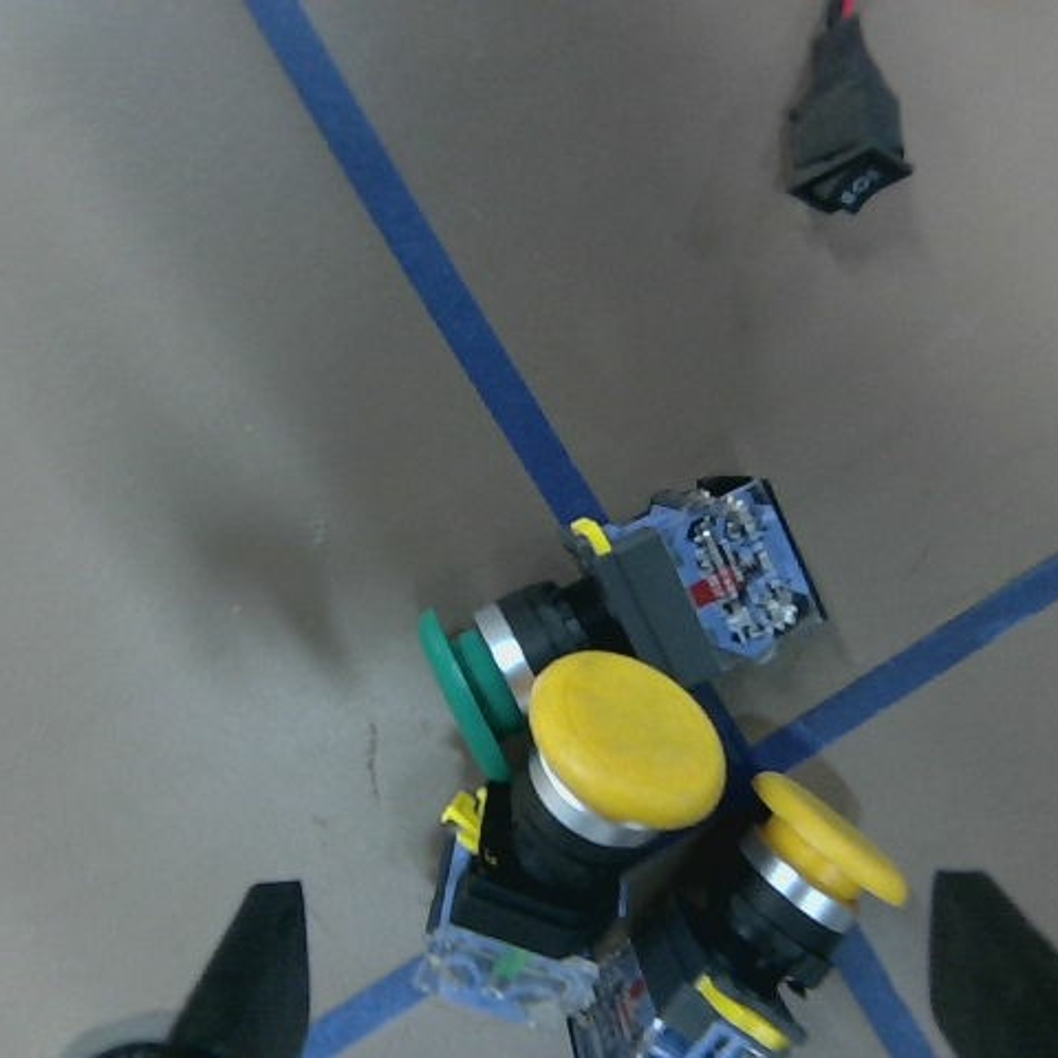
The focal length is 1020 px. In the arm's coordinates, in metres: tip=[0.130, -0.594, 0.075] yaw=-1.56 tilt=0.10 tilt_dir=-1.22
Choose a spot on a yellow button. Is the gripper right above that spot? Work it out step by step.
Yellow button: at (624, 737)
Going straight down, the gripper lands at: (587, 841)
Error right in the picture ~ 0.006 m
Error up in the picture ~ 0.020 m
Picture right, in the arm's axes = (cos(yaw), sin(yaw)) = (cos(-1.56), sin(-1.56)) = (0.011, -1.000)
Picture up, in the arm's axes = (-sin(yaw), cos(yaw)) = (1.000, 0.011)
Move = error right * picture right + error up * picture up = 0.006 * (0.011, -1.000) + 0.020 * (1.000, 0.011) = (0.020, -0.006) m
Target = tip + move = (0.130, -0.594) + (0.020, -0.006) = (0.150, -0.600) m
Distance to move = sqrt(0.020**2 + (-0.006)**2) = 0.021 m
Lined up (within 0.02 m)? 0.021 >= 0.02, so no
